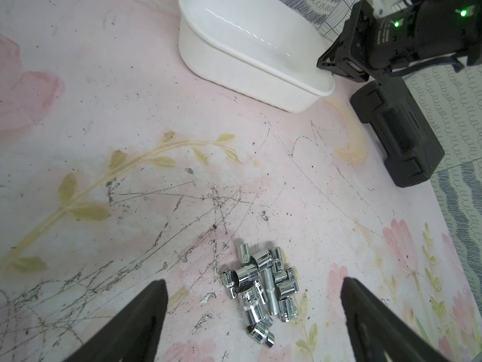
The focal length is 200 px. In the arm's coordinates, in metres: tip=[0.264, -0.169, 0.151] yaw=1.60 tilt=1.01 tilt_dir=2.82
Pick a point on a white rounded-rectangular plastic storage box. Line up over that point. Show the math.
White rounded-rectangular plastic storage box: pixel (248, 44)
Where the gripper would land: (191, 286)
Error right in the picture ≈ 0.050 m
Error up in the picture ≈ 0.359 m
Picture right, in the arm's axes = (cos(yaw), sin(yaw)) = (cos(1.60), sin(1.60)) = (-0.029, 1.000)
Picture up, in the arm's axes = (-sin(yaw), cos(yaw)) = (-1.000, -0.029)
Move = error right × picture right + error up × picture up = 0.050 × (-0.029, 1.000) + 0.359 × (-1.000, -0.029) = (-0.360, 0.040) m
Goal = tip + move = (0.264, -0.169) + (-0.360, 0.040) = (-0.096, -0.129) m
Distance to move = √((-0.360)² + 0.040²) = 0.362 m
Lined up to begin with (within 0.02 m)? 0.362 ≥ 0.02, so no
